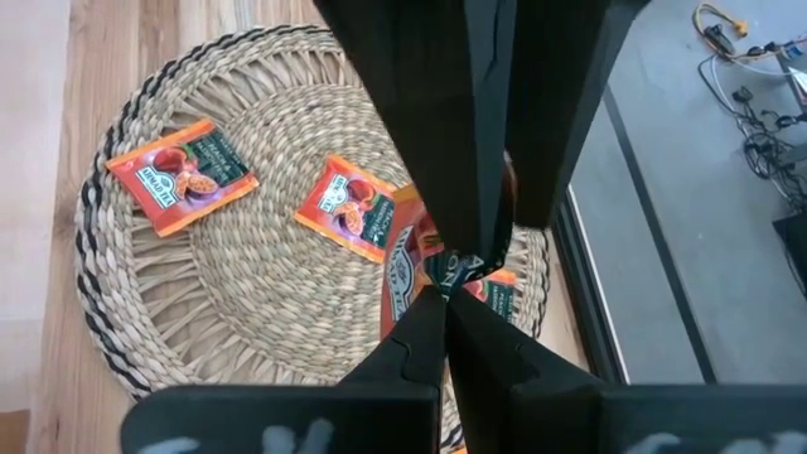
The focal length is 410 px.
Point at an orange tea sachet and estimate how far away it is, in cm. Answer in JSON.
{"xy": [183, 174], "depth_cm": 29.0}
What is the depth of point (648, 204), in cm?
196.8
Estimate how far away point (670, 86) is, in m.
2.42
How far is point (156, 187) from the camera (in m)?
0.28
